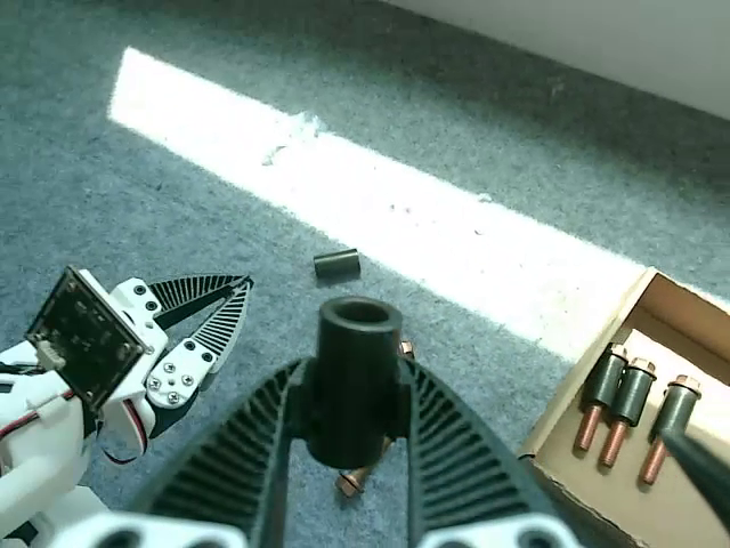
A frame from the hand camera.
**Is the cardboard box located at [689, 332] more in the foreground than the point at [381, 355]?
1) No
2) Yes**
1) No

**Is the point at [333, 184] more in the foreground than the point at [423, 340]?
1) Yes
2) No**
2) No

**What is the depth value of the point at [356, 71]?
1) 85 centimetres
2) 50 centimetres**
2) 50 centimetres

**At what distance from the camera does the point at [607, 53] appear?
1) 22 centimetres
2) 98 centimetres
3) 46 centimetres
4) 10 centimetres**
3) 46 centimetres

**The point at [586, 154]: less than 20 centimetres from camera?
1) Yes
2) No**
2) No

